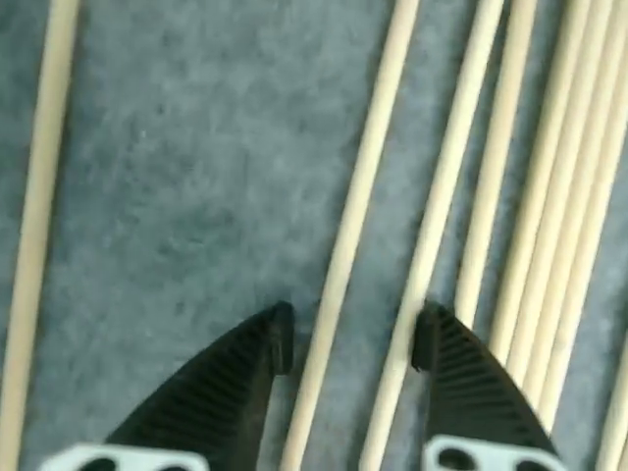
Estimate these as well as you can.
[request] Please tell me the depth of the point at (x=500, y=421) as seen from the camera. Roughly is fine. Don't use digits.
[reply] Three inches
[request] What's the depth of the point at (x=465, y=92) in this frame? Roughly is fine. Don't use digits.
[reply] Five inches
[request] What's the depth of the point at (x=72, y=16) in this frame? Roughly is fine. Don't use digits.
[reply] Five inches
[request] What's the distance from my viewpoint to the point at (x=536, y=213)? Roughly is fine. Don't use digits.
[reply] Five inches
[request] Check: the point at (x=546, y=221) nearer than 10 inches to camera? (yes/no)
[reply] Yes
